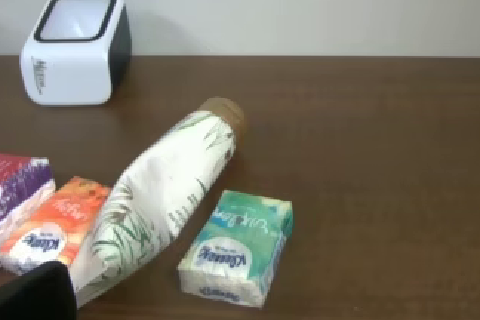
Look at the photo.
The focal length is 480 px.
Q1. hmm, the green packet... left of my hand or right?
A1. left

Q2. In gripper-forward terms, how far away is the green packet from the tips? Give it in cm.
A2. 15.3

